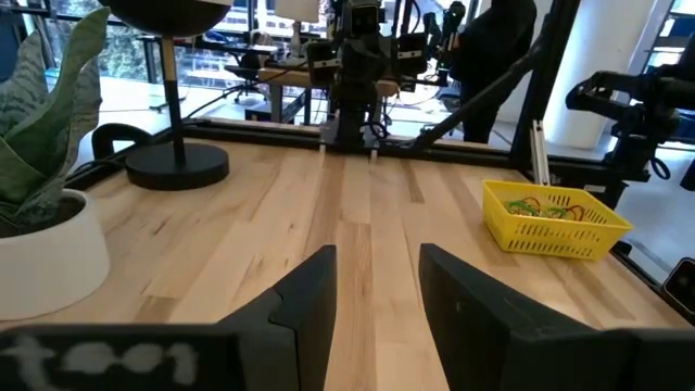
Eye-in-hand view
(1) is the point at (73,135) nearer to camera compared to the point at (236,224)
True or false?
Solution: True
(2) Quick one: the point at (480,262) nearer the lens than the point at (76,90)? True or false?
Solution: False
(3) How much distance separates the camera from the point at (578,52)? A rough figure will do. Answer in a sentence.
Solution: The distance between the lens and the point at (578,52) is 376 cm.
(4) whats closer to the camera the point at (163,306) or the point at (314,72)
Answer in a sentence.
Solution: Of the point at (163,306) and the point at (314,72), the one in front from the camera's view is the point at (163,306).
(5) So how far is the point at (76,90) from the point at (73,135)? A rough figure will do. Answer in a sentence.
Solution: Between the point at (76,90) and the point at (73,135), the distance is 4 cm.
(6) How much distance lies between the point at (578,52) and the point at (236,224), point to point? A rough figure will do. Answer in a sentence.
Solution: Taking depth into account, the point at (578,52) and the point at (236,224) are 452 cm apart.
(7) how far away is the point at (314,72) from the point at (480,262)
A rough figure will do. Answer in a sentence.
Solution: The straight-line distance between the point at (480,262) and the point at (314,72) is 37 cm.
